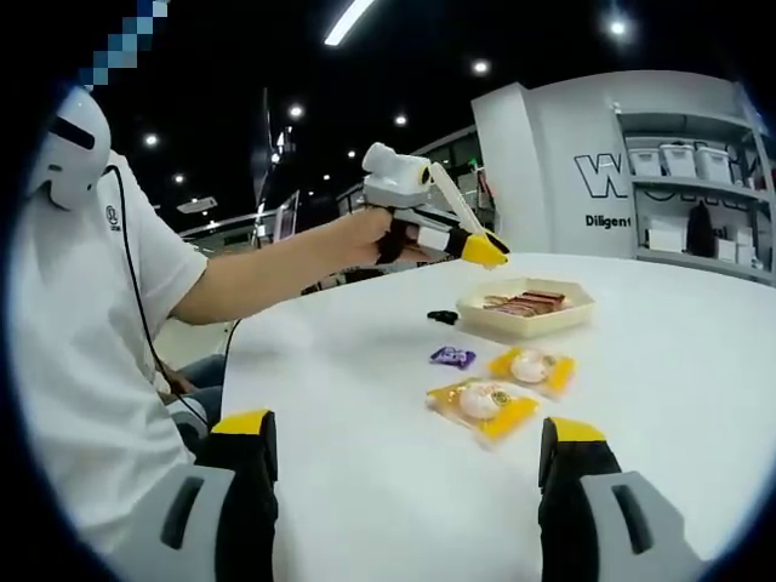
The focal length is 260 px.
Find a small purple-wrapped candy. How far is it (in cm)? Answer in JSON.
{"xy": [451, 357], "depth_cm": 25.4}
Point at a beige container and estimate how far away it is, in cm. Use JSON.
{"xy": [577, 308], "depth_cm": 26.0}
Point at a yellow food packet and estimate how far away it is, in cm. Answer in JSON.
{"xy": [546, 372], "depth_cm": 18.2}
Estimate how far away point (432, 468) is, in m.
0.131
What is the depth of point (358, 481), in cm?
12.5
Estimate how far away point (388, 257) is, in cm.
32.8
